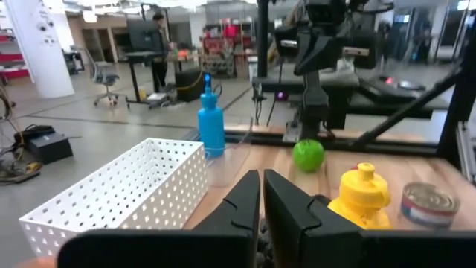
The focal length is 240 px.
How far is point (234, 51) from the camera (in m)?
5.016
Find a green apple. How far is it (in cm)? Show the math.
Pixel: (308, 150)
Edges: (308, 140), (308, 171)
Size in pixels = 171 - 140 = 31 px
True size ≈ 7.9 cm
Depth = focal length × true size / size in pixels = 240 × 7.9 / 31 = 61.2 cm
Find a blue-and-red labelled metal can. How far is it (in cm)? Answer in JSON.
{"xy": [430, 207], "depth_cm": 41.7}
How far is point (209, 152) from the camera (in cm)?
71.4
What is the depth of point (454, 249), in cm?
3.5
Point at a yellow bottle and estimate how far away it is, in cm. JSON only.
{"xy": [362, 199], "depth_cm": 24.9}
